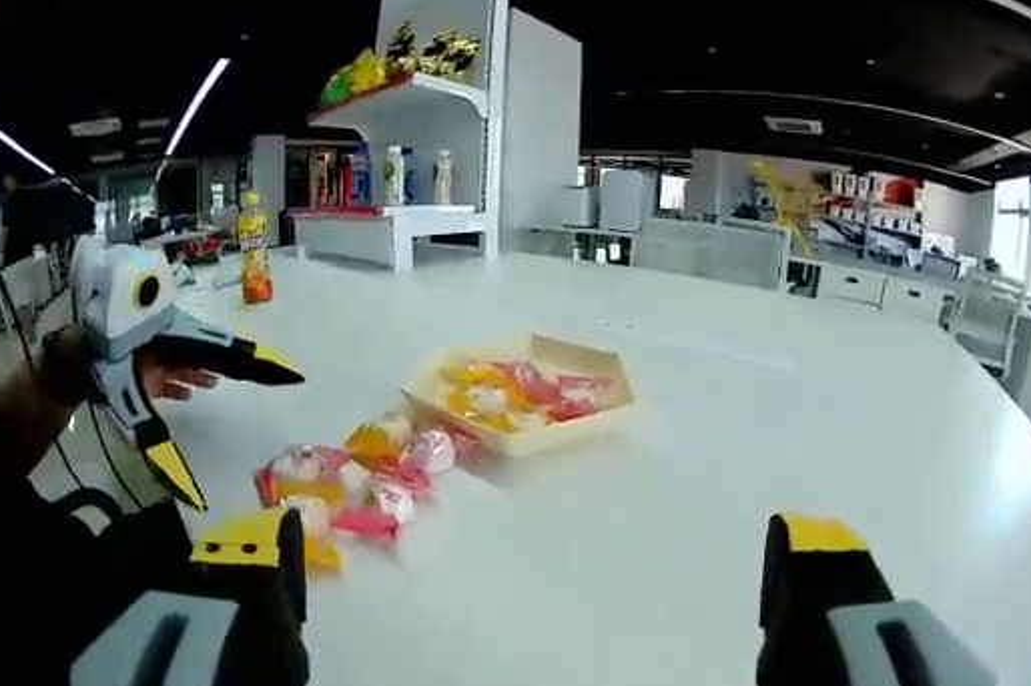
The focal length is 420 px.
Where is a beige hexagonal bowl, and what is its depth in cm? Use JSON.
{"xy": [556, 356], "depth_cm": 46.9}
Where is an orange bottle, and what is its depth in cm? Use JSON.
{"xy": [253, 225], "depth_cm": 67.9}
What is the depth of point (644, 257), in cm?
127.8
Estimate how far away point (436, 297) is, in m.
0.803
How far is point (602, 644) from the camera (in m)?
0.153
